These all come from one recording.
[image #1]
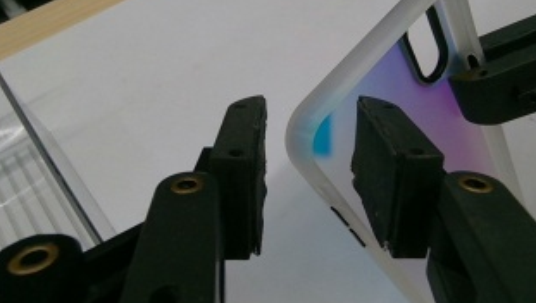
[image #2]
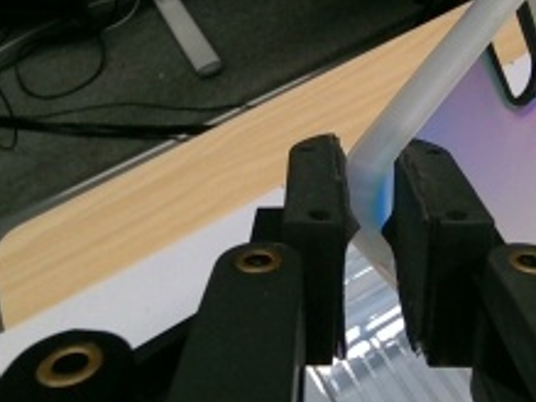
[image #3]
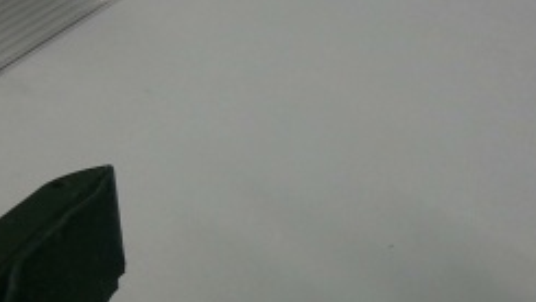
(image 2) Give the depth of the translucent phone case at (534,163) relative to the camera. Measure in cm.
11.6 centimeters.

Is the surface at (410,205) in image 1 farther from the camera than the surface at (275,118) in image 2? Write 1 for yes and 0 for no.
0

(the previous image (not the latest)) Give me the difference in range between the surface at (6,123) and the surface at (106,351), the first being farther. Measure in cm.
137.6 centimeters.

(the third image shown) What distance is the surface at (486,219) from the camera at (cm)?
17.9 centimeters.

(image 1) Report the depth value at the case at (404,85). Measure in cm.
11.7 centimeters.

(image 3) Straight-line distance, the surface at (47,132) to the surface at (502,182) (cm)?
21.6 centimeters.

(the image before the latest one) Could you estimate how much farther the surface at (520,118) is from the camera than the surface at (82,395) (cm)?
4.8 centimeters.

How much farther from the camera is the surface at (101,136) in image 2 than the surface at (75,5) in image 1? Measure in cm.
95.1 centimeters.

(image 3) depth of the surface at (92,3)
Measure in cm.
31.9 centimeters.

